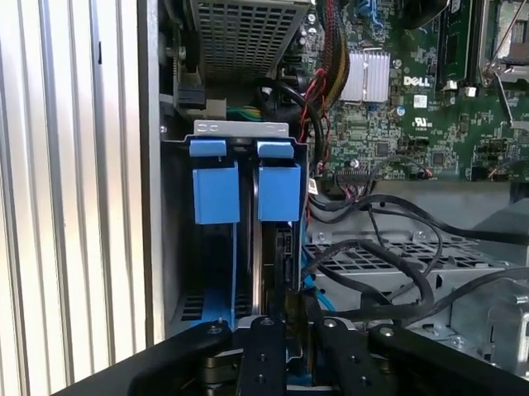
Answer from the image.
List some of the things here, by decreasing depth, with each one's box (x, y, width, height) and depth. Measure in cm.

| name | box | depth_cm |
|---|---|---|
| green motherboard | [302, 0, 227, 182] | 31.5 |
| black cable | [309, 195, 44, 17] | 29.9 |
| black cable | [363, 154, 68, 42] | 29.9 |
| silver heat sink | [341, 51, 49, 51] | 28.8 |
| black cable | [312, 195, 217, 51] | 25.4 |
| black cable | [372, 208, 71, 93] | 23.8 |
| black cable | [406, 268, 123, 58] | 22.5 |
| black cable | [318, 264, 73, 41] | 21.6 |
| black cable | [316, 0, 34, 106] | 21.6 |
| black cable | [257, 78, 68, 89] | 21.6 |
| red wire | [298, 68, 28, 75] | 20.0 |
| silver heat sink | [189, 0, 121, 82] | 18.4 |

